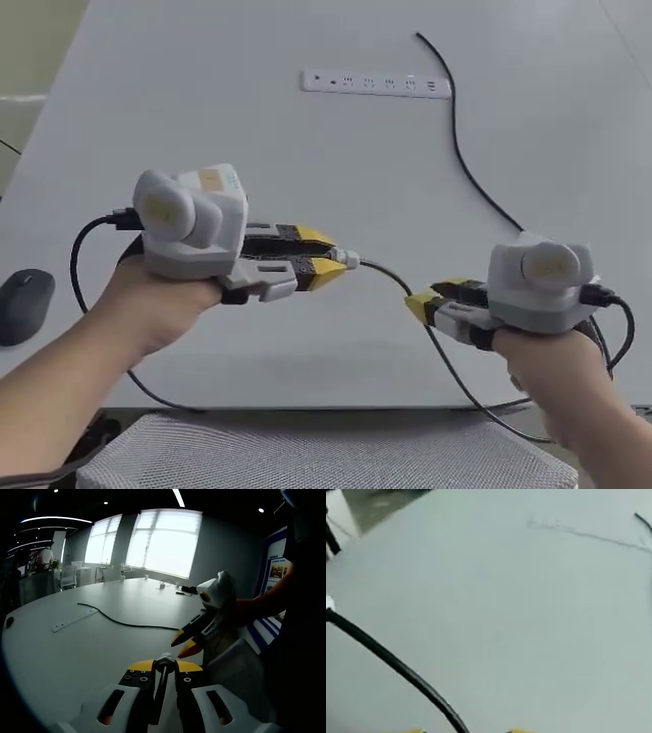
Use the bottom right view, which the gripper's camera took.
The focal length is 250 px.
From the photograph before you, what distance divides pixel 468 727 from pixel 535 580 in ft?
0.798

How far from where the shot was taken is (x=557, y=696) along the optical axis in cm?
24.3

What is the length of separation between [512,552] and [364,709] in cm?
35.5

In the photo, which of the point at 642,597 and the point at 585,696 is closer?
the point at 585,696

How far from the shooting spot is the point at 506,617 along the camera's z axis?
1.085 feet

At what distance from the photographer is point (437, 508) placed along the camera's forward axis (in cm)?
67.8

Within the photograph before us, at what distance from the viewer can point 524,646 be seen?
294 mm

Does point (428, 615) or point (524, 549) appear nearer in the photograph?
point (428, 615)

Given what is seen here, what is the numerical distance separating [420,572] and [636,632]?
37.0 centimetres

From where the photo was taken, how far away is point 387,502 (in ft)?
10.363

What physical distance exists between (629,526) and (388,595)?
552mm

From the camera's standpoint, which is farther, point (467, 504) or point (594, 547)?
point (467, 504)

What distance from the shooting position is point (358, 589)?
420 mm

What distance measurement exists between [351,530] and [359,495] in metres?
2.667

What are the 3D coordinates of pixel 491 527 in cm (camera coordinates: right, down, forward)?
(1.0, -18.7, 53.1)

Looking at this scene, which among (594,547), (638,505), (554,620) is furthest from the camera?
(638,505)

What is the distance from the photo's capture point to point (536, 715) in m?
0.231

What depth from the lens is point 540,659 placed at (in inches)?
10.98

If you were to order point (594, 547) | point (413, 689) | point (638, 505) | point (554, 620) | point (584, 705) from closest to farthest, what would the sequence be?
point (584, 705), point (413, 689), point (554, 620), point (594, 547), point (638, 505)

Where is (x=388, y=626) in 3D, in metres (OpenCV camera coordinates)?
(-0.148, 0.024, 0.341)

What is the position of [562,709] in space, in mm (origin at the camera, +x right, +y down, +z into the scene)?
(78, 100, 232)

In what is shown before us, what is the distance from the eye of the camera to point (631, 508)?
1.890 ft

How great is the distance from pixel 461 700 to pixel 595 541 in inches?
15.60
